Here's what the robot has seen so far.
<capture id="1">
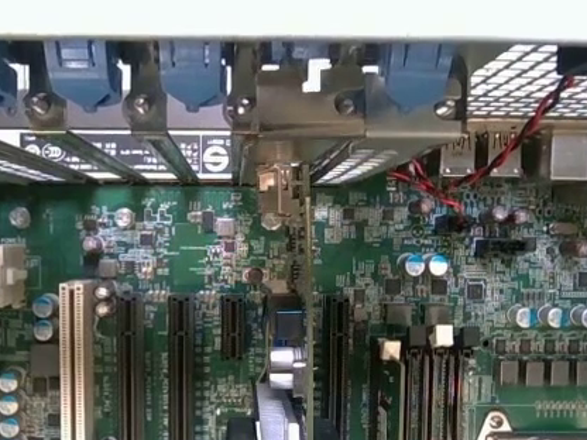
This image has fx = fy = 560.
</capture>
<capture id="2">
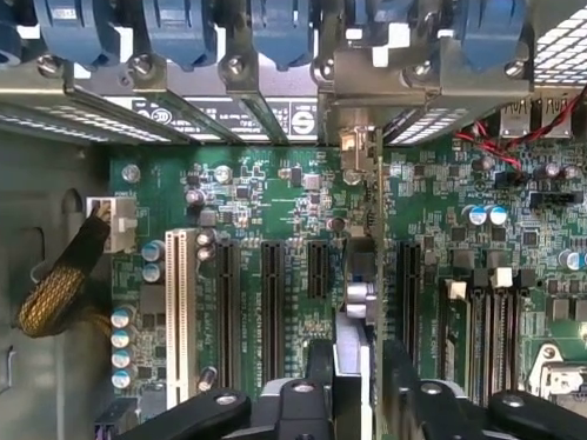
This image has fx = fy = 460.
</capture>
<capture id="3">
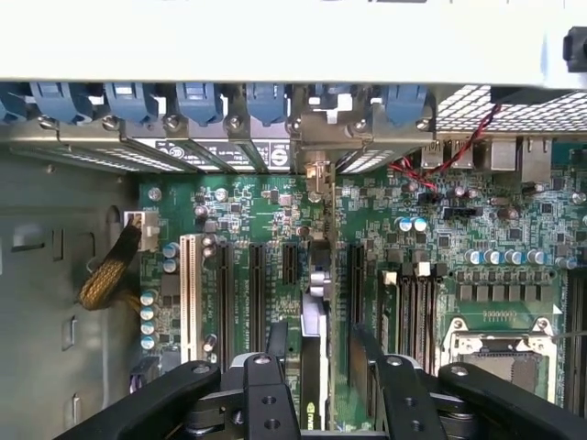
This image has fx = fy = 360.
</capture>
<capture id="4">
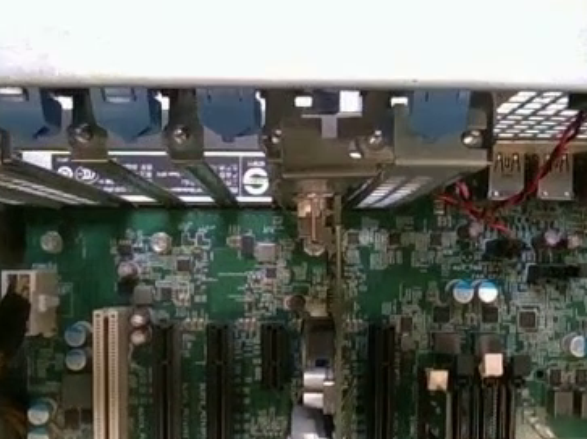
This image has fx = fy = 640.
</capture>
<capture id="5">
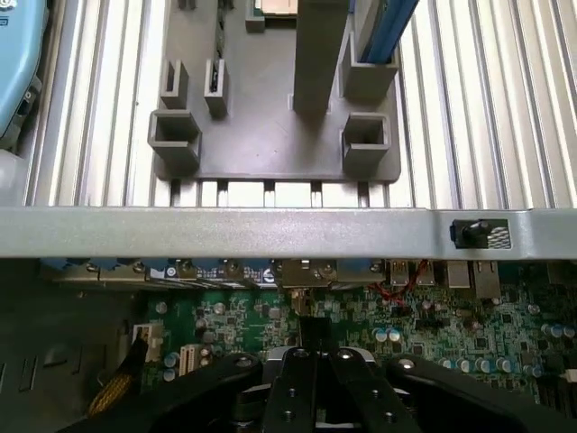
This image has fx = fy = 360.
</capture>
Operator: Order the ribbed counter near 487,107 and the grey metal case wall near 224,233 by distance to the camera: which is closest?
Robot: grey metal case wall
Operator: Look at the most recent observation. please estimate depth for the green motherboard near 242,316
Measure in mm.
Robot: 255
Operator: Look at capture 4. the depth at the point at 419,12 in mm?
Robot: 95
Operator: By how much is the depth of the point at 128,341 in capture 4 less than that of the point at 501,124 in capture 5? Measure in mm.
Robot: 81
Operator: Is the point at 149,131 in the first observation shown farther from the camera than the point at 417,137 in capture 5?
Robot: Nope
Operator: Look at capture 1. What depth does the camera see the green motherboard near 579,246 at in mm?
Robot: 227
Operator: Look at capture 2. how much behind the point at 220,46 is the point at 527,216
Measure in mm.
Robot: 107
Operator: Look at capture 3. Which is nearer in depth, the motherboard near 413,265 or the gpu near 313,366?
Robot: gpu
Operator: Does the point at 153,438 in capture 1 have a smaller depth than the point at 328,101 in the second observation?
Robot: Nope
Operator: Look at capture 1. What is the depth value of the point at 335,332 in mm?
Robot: 219
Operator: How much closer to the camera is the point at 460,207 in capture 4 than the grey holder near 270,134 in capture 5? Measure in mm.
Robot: 69
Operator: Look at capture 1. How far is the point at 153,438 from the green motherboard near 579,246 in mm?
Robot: 185
